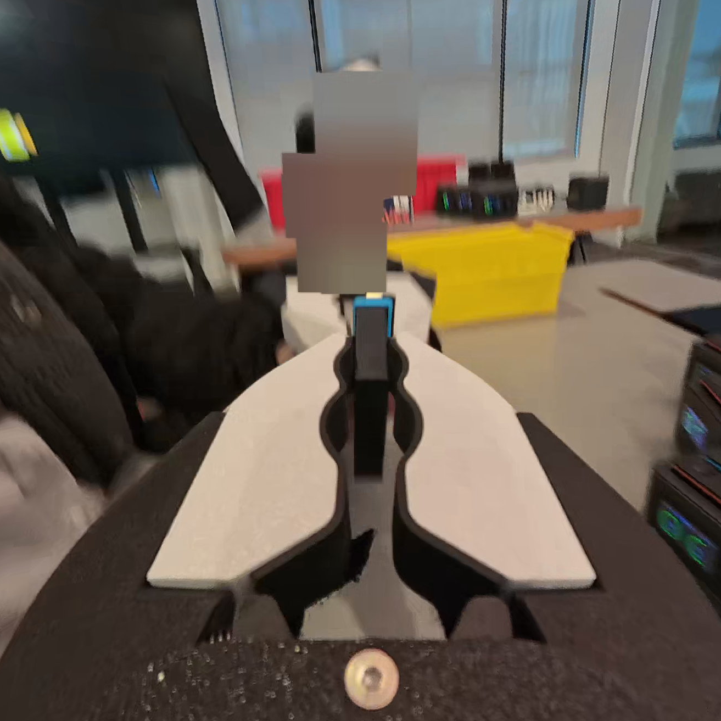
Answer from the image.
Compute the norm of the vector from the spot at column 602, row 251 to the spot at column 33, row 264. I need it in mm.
4143 mm
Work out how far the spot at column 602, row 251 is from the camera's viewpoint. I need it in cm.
367.5 cm
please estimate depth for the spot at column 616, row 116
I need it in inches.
148.9 in
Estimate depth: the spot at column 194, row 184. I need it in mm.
3399 mm
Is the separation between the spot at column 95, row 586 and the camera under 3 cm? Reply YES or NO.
NO
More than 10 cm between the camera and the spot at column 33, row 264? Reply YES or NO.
YES
